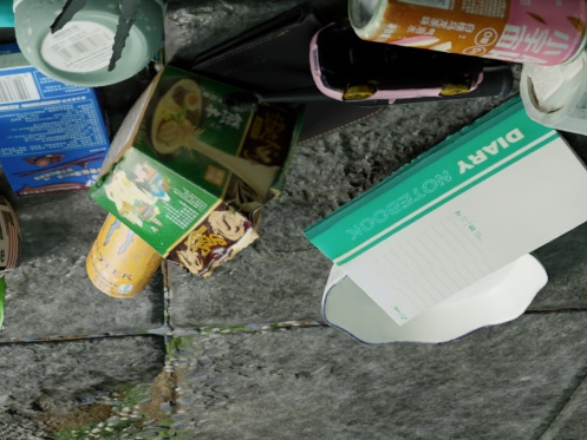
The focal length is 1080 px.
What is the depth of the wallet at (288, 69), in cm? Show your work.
Edges: (246, 30), (321, 136)
True size ≈ 9.3 cm
Size in the image = √((321 − 246)² + (136 − 30)²) = 130 px
Depth = focal length × true size / size in the image = 1080 × 9.3 / 130 = 77.3 cm
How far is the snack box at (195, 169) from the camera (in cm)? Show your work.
Edges: (239, 88), (156, 253)
True size ≈ 13.0 cm
Size in the image = √((239 − 156)² + (253 − 88)²) = 185 px
Depth = focal length × true size / size in the image = 1080 × 13.0 / 185 = 75.9 cm
